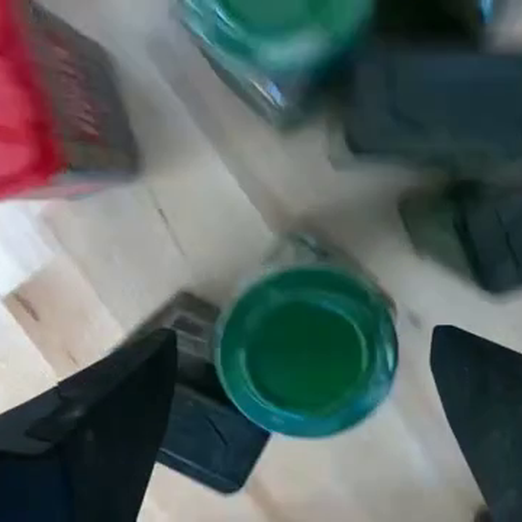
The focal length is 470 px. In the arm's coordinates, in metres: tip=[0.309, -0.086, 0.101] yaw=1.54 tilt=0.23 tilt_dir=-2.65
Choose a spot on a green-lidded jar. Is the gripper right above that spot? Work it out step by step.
Green-lidded jar: pixel (305, 345)
Going straight down, the gripper lands at: (308, 343)
Gap right in the image: about -0.001 m
Gap up in the image: about -0.001 m
Image right, in the arm's axes = (cos(yaw), sin(yaw)) = (cos(1.54), sin(1.54)) = (0.031, 1.000)
Image up, in the arm's axes = (-sin(yaw), cos(yaw)) = (-1.000, 0.031)
Move = gap right * image right + gap up * image up = -0.001 * (0.031, 1.000) + (-0.001) * (-1.000, 0.031) = (0.001, -0.001) m
Target = tip + move = (0.309, -0.086) + (0.001, -0.001) = (0.310, -0.087) m
Length of the move = sqrt(0.001^2 + (-0.001)^2) = 0.001 m
Lined up (within 0.02 m)? 0.001 < 0.02, so yes
